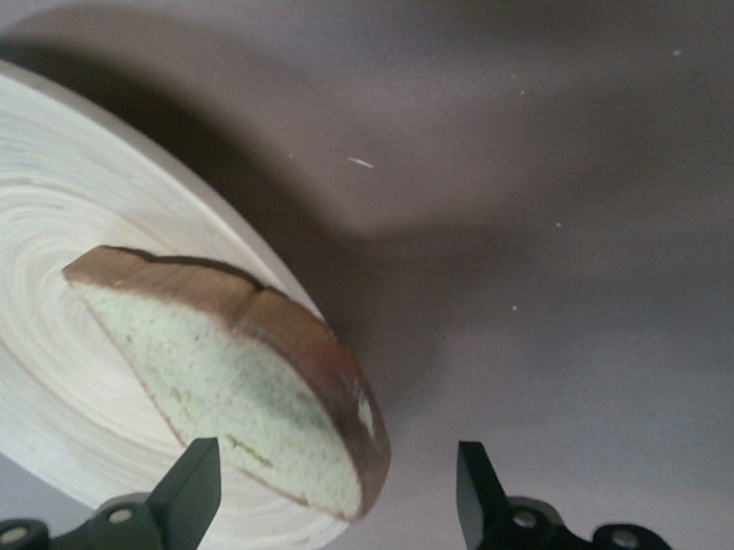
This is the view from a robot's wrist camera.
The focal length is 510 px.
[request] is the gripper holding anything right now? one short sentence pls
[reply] No, the gripper's jaws are open with nothing held between them.
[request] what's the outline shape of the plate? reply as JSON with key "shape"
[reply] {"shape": "round"}
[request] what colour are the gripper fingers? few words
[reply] black or very dark grey
[request] I want to know how far the bread at [229, 380] is from the plate at [34, 290]. (Unit: inches) Use a full sentence.
[reply] Between the bread at [229, 380] and the plate at [34, 290], the distance is 6.0 inches.
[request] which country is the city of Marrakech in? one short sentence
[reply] Marrakech is in Morocco.
